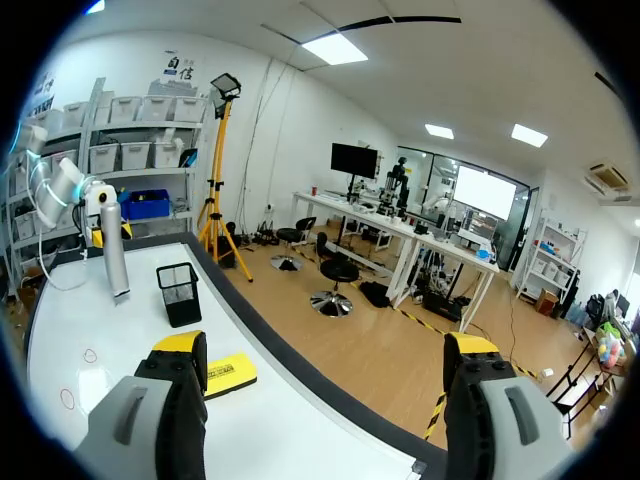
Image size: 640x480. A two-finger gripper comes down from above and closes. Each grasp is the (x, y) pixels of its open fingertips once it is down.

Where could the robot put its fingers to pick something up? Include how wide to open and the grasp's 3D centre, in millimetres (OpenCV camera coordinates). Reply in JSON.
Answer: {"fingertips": [[157, 289], [198, 282]], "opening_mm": 90, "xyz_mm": [-284, 80, 328]}

